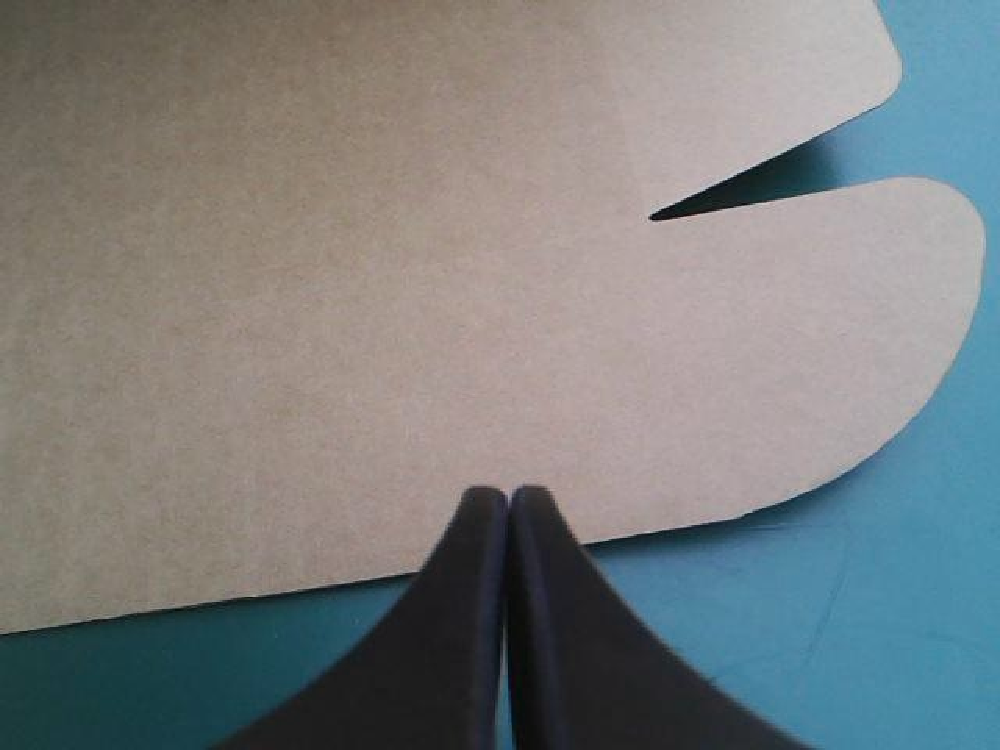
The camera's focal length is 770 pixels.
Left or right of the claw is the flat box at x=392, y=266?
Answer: left
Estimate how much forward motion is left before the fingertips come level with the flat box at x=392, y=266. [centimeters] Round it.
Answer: about 17 cm
